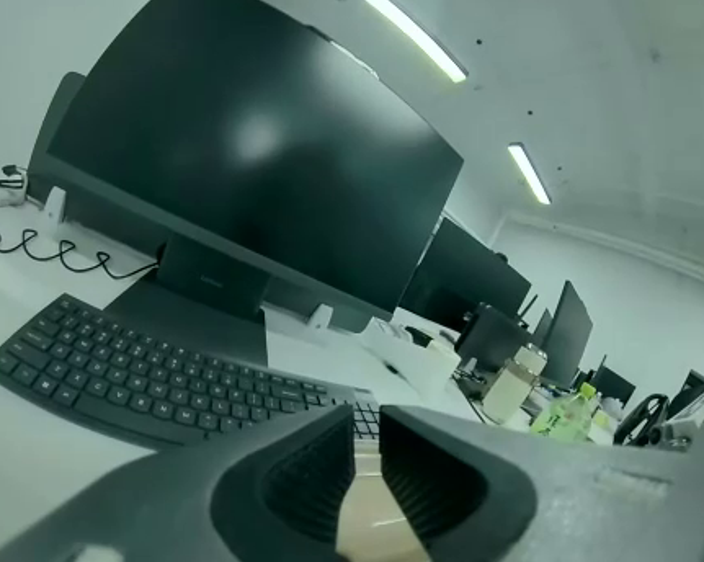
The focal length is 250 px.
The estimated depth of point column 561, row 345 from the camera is 637 millimeters.
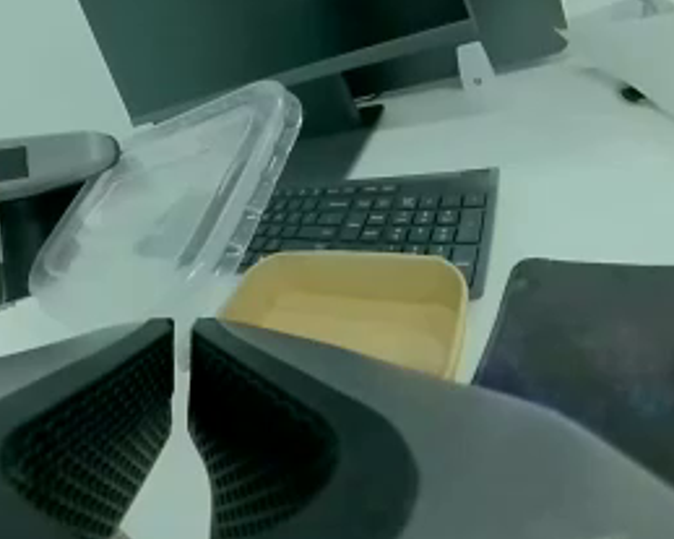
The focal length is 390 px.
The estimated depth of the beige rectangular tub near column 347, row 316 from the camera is 311 millimeters.
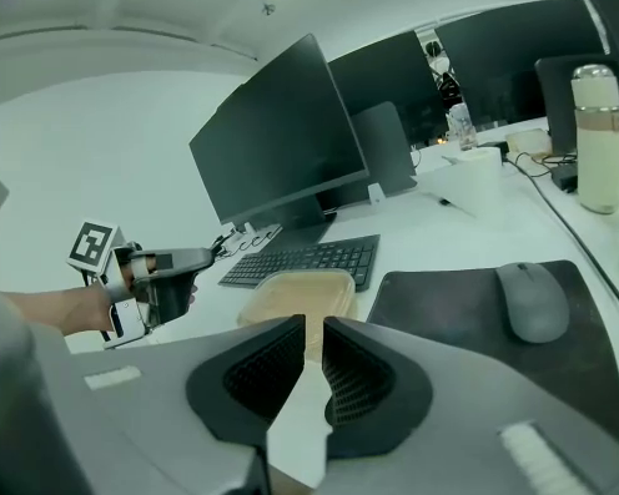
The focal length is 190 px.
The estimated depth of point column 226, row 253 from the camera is 721 millimeters.
